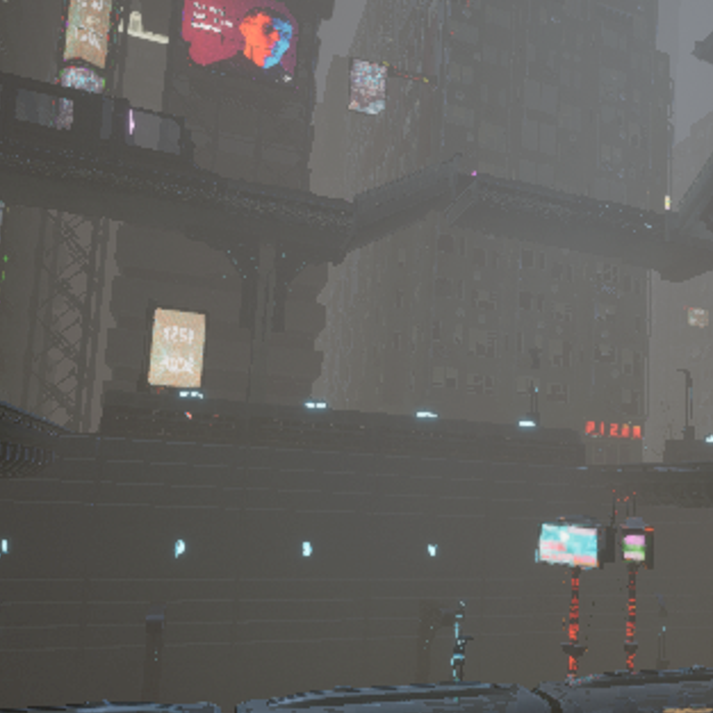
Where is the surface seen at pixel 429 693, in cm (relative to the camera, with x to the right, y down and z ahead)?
(194, 884, 1832)

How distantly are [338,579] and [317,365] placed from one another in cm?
1599

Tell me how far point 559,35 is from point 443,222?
17533 millimetres

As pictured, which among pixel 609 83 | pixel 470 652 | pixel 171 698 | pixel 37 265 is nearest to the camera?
pixel 171 698

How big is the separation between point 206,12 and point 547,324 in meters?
28.1

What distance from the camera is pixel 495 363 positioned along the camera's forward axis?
165ft

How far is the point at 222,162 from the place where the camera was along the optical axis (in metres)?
49.0

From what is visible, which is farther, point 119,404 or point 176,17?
point 176,17

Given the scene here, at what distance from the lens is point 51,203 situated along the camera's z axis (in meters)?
39.5

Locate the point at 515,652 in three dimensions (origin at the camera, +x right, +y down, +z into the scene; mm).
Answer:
(8335, 15488, 35927)

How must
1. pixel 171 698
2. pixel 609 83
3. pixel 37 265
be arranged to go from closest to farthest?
1. pixel 171 698
2. pixel 37 265
3. pixel 609 83

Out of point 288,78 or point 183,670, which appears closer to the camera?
point 183,670

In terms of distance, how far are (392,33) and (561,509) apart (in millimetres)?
45757

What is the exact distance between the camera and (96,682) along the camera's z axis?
106ft

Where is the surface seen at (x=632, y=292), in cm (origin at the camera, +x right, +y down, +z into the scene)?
(2119, -488, 5346)

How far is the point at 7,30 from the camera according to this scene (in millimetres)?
48297

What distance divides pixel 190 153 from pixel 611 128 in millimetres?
31950

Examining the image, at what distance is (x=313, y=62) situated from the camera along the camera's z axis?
48695mm

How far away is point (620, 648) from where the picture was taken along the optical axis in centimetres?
3711

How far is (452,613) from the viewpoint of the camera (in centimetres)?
3182

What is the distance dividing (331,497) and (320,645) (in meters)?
6.92

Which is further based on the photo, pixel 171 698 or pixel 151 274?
pixel 151 274

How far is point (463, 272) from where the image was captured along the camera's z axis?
162 ft
